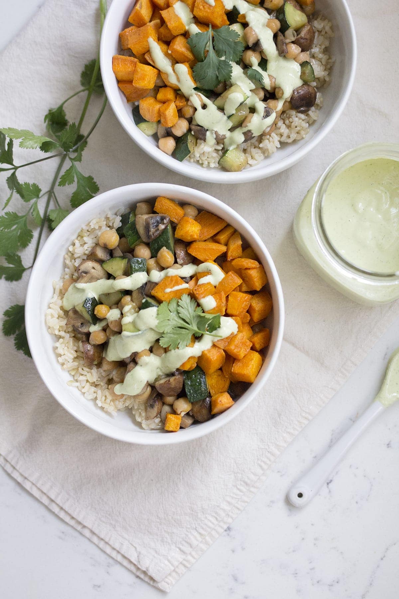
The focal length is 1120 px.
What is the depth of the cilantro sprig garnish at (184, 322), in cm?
67.7
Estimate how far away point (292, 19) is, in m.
0.709
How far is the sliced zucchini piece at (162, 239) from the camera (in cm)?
69.9
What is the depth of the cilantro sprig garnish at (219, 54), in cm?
69.5
